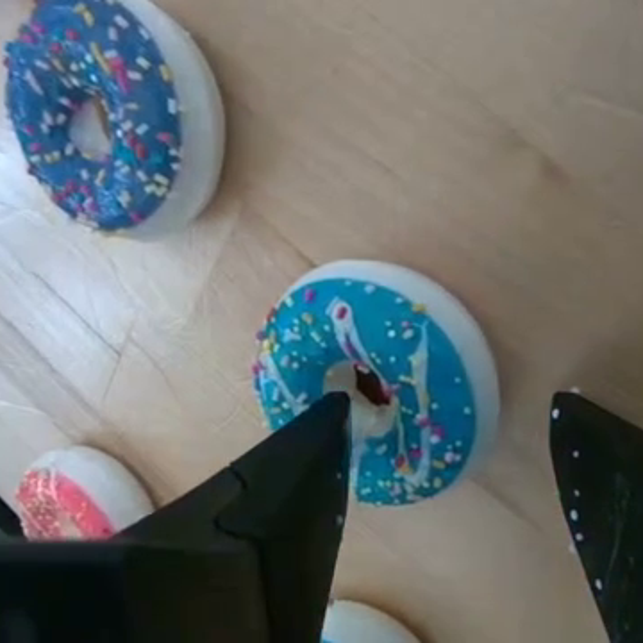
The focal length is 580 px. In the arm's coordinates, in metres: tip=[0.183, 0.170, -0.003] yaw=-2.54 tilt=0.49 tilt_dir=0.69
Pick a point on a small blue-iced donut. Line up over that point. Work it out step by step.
Small blue-iced donut: pixel (370, 336)
Where the gripper would land: (465, 417)
Offset right in the image ≈ -0.014 m
Offset up in the image ≈ 0.019 m
Image right, in the arm's axes = (cos(yaw), sin(yaw)) = (cos(-2.54), sin(-2.54)) = (-0.824, -0.566)
Image up, in the arm's axes = (-sin(yaw), cos(yaw)) = (0.566, -0.824)
Move = offset right × image right + offset up × image up = -0.014 × (-0.824, -0.566) + 0.019 × (0.566, -0.824) = (0.022, -0.008) m
Target = tip + move = (0.183, 0.170) + (0.022, -0.008) = (0.205, 0.162) m
Distance to move = √(0.022² + (-0.008)²) = 0.023 m
Already lined up (within 0.02 m)? 0.023 ≥ 0.02, so no
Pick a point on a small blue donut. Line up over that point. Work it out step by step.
Small blue donut: pixel (84, 56)
Where the gripper would land: (465, 417)
Offset right in the image ≈ -0.072 m
Offset up in the image ≈ 0.063 m
Image right, in the arm's axes = (cos(yaw), sin(yaw)) = (cos(-2.54), sin(-2.54)) = (-0.824, -0.566)
Image up, in the arm's axes = (-sin(yaw), cos(yaw)) = (0.566, -0.824)
Move = offset right × image right + offset up × image up = -0.072 × (-0.824, -0.566) + 0.063 × (0.566, -0.824) = (0.095, -0.011) m
Target = tip + move = (0.183, 0.170) + (0.095, -0.011) = (0.278, 0.159) m
Distance to move = √(0.095² + (-0.011)²) = 0.096 m
Already lined up (within 0.02 m)? 0.096 ≥ 0.02, so no
